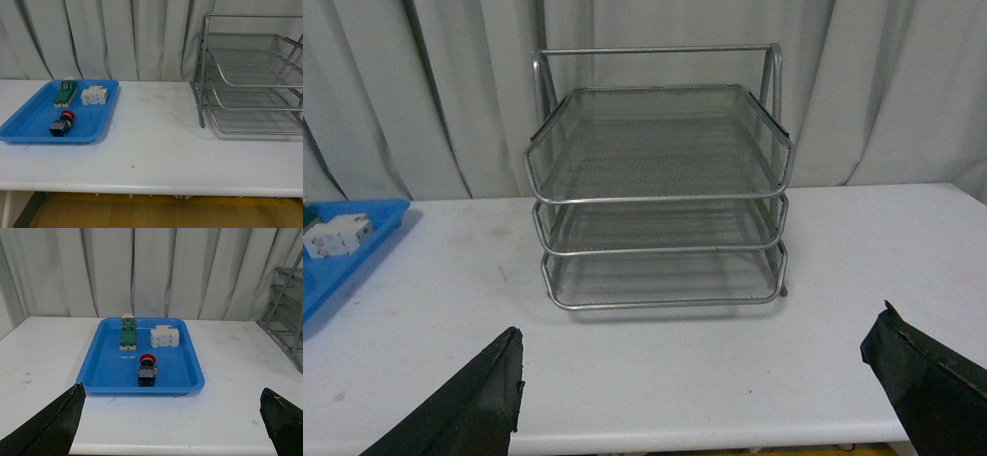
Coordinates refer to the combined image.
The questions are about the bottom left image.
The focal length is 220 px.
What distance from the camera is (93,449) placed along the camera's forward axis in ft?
1.150

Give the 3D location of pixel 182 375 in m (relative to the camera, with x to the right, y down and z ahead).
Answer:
(0.071, 0.078, 0.503)

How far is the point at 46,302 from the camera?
0.721 m

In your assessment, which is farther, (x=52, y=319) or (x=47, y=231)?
(x=52, y=319)

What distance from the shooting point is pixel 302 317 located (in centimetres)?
50.8

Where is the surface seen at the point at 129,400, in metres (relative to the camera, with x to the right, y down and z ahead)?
(-0.044, 0.119, 0.438)

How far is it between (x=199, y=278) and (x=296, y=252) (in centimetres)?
28.1

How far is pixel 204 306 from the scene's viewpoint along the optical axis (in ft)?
2.357

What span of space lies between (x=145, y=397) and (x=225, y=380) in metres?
0.190

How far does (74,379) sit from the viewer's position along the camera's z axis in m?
0.489

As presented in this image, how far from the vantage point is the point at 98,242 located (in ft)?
1.991

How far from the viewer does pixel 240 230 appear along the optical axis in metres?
0.599

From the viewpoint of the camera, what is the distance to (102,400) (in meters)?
0.437

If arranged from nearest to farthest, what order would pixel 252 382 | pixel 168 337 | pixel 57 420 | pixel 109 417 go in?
1. pixel 57 420
2. pixel 109 417
3. pixel 252 382
4. pixel 168 337

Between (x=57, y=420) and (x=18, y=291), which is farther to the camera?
(x=18, y=291)

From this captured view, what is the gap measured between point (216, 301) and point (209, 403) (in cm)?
38.6

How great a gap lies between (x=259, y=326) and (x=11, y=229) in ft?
2.669
